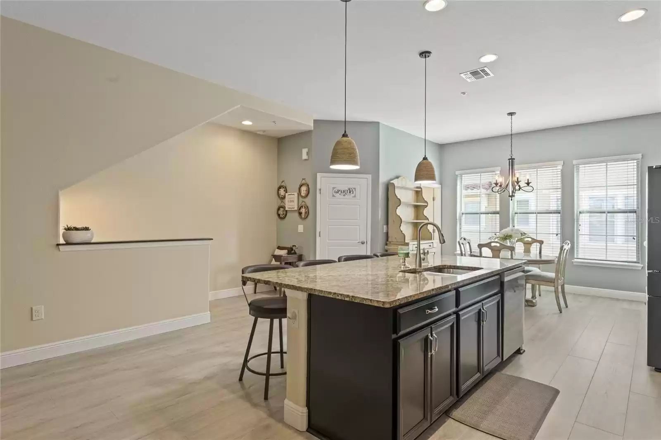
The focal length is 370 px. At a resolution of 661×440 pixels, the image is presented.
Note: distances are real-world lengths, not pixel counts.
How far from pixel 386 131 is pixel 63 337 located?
539 cm

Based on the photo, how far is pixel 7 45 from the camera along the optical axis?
321 cm

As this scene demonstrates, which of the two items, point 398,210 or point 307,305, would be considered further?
point 398,210

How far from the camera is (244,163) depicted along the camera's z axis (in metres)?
6.38

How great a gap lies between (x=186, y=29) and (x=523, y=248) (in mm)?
6249

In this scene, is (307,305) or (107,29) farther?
(107,29)

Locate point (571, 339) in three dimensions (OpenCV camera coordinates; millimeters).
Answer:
(2596, 1283, 3963)

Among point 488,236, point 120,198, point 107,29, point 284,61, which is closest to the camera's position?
point 107,29

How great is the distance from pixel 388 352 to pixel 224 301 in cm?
447

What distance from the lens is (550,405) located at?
2.55 meters

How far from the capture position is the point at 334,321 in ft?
6.88

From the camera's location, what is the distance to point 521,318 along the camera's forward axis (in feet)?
11.5

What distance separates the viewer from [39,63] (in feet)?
11.1

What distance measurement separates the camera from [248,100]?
5043 millimetres

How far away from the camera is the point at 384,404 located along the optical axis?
6.15 ft

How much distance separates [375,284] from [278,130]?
4546mm

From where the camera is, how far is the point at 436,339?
218 centimetres

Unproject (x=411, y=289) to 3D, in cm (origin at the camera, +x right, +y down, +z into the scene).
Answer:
(46, 40, 209)

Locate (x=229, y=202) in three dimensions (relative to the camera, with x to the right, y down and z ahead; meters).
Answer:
(-1.70, -0.29, 6.20)

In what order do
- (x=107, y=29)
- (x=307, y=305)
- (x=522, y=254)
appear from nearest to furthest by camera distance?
1. (x=307, y=305)
2. (x=107, y=29)
3. (x=522, y=254)

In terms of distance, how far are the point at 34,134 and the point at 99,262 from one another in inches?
52.2

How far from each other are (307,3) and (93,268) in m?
3.22

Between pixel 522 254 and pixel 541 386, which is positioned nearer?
pixel 541 386
